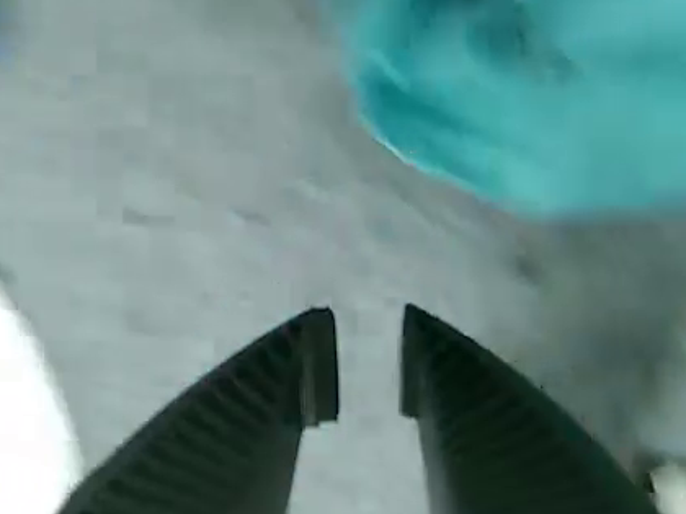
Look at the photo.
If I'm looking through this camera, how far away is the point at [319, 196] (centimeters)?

22.4 centimeters

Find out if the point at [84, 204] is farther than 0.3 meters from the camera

No

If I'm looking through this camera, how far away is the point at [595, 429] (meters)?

0.242 meters

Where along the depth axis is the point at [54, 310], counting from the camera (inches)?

9.7 inches

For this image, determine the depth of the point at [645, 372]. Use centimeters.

23.3 centimeters

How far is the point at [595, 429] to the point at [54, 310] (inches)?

7.1 inches

